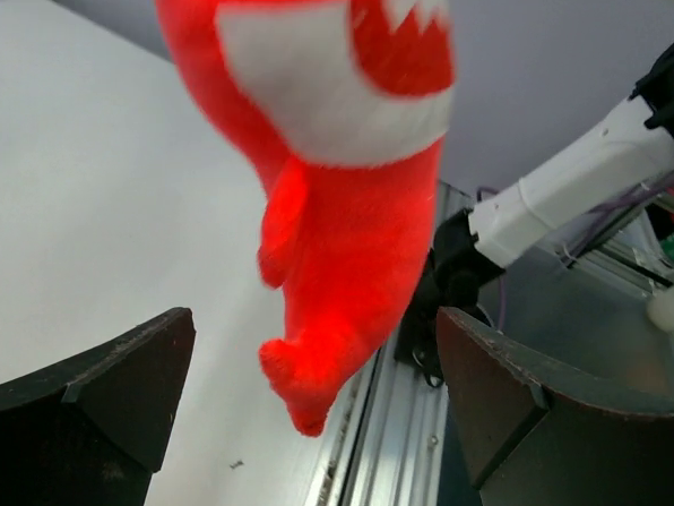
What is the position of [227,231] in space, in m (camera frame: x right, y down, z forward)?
(-0.140, -0.027, 0.566)

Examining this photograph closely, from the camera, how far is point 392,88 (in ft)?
0.436

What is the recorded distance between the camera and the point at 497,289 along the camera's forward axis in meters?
0.690

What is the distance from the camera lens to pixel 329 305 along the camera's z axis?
0.165m

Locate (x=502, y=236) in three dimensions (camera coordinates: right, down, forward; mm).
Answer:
(172, -17, 462)

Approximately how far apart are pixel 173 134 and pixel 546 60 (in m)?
0.549

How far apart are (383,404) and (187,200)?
353mm

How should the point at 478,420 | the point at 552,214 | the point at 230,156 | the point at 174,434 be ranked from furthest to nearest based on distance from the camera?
the point at 230,156 → the point at 552,214 → the point at 174,434 → the point at 478,420

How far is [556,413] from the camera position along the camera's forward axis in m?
0.071

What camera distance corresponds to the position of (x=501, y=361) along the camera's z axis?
9.4 centimetres

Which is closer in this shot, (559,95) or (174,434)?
(174,434)

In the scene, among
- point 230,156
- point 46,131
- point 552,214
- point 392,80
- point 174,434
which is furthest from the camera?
point 230,156

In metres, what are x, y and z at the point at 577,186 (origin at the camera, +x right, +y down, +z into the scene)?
(0.222, -0.061, 0.411)

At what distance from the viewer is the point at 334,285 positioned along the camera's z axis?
0.164 metres

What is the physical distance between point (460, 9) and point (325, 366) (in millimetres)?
632

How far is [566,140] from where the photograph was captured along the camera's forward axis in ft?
2.316

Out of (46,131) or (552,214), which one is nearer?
(552,214)

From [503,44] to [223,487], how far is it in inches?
26.05

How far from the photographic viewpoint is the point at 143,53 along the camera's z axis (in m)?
0.745

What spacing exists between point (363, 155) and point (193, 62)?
0.188 feet

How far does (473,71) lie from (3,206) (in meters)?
0.642

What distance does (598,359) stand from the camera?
0.677 meters

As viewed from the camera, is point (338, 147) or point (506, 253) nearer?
point (338, 147)
